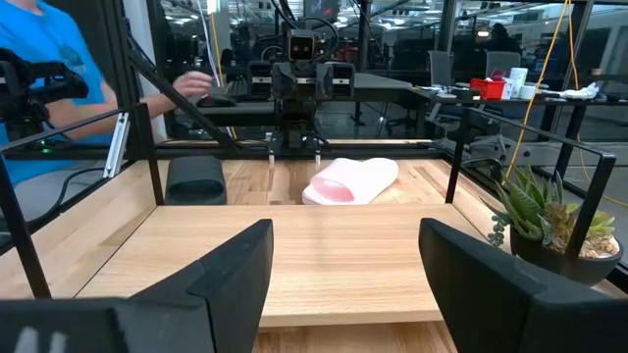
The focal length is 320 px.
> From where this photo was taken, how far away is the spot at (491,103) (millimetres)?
2326 mm
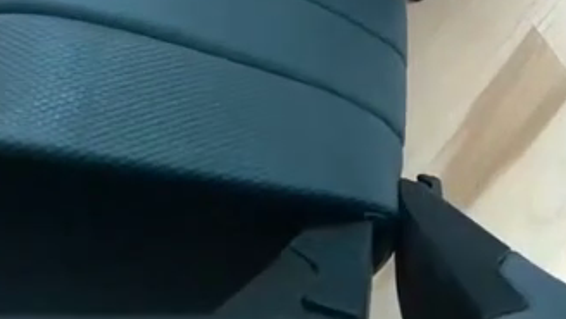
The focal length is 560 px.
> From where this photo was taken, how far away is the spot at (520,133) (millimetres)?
206 mm
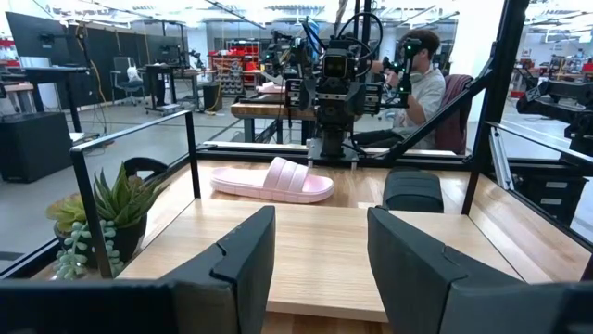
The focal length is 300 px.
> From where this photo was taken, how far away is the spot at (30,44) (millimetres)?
3437 mm
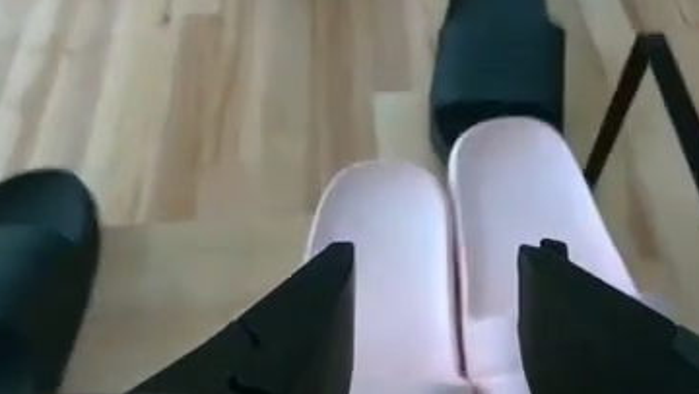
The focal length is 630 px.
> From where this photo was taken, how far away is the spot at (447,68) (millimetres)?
449 mm
